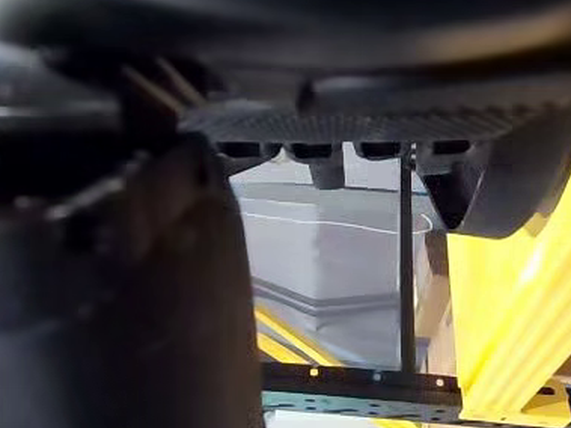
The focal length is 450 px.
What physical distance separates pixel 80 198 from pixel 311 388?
0.42 metres

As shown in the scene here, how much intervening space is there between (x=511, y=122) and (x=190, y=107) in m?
0.05

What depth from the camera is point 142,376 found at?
0.154 ft

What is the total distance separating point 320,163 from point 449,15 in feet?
0.19

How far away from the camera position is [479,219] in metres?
0.23

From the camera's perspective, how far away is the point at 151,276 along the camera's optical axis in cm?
4.9

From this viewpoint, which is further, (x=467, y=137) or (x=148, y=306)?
(x=467, y=137)

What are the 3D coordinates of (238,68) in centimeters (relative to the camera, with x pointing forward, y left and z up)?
(5.6, 0.5, 1.7)

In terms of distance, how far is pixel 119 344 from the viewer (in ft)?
0.15

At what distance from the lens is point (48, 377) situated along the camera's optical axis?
0.135 feet

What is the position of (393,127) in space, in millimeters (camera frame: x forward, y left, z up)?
(75, -18, 14)

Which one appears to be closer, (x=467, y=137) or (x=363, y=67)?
(x=363, y=67)

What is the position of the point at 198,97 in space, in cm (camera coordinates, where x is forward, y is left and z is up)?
(6.2, 1.1, 1.5)

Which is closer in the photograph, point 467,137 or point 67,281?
point 67,281

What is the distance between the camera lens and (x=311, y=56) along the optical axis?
5.4cm

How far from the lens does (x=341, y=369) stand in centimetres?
43.2

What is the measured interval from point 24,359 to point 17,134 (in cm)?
2.4

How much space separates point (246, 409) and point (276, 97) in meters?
0.04

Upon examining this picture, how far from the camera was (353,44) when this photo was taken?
0.05m

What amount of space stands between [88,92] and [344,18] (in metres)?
0.03

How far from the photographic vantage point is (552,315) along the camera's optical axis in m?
0.21
